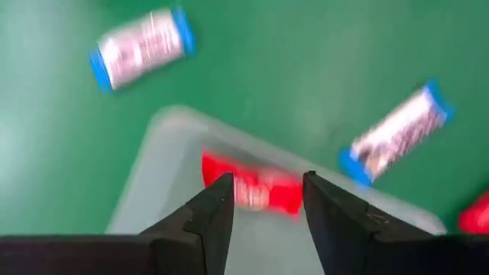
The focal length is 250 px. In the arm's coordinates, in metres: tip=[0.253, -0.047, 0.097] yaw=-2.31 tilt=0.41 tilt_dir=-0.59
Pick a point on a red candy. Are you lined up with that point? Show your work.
Red candy: pixel (255, 190)
Where the gripper would land: (266, 169)
Error right in the image ≈ -0.008 m
Error up in the image ≈ -0.013 m
Image right, in the arm's axes = (cos(yaw), sin(yaw)) = (cos(-2.31), sin(-2.31)) = (-0.674, -0.739)
Image up, in the arm's axes = (-sin(yaw), cos(yaw)) = (0.739, -0.674)
Move = error right · image right + error up · image up = -0.008 · (-0.674, -0.739) + (-0.013) · (0.739, -0.674) = (-0.004, 0.015) m
Goal = tip + move = (0.253, -0.047) + (-0.004, 0.015) = (0.249, -0.032) m
Length of the move = √((-0.004)² + 0.015²) = 0.016 m
Lined up (within 0.02 m)? 0.016 < 0.02, so yes
